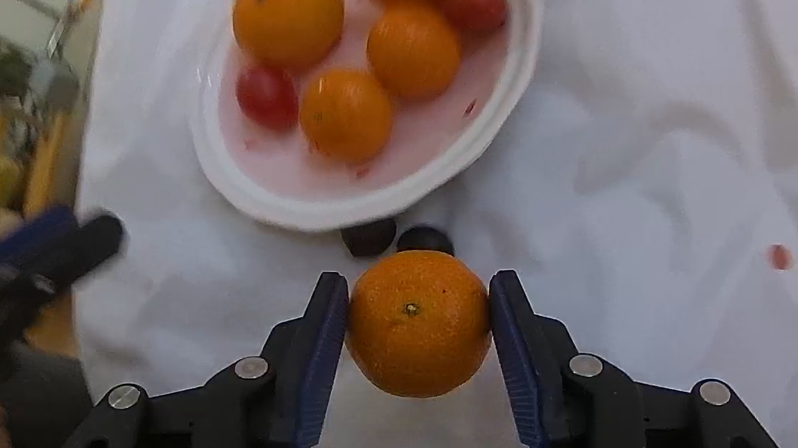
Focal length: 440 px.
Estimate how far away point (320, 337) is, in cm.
8.9
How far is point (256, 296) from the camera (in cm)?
20.5
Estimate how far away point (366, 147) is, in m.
0.194
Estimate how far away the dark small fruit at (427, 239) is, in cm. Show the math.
Physical size ≈ 2.2 cm
Edge pixels: (399, 237), (451, 241)
Apparent size = √((451 − 399)² + (241 − 237)²) = 52 px
Depth = focal length × physical size ÷ apparent size = 440 × 2.2 ÷ 52 = 18.6 cm
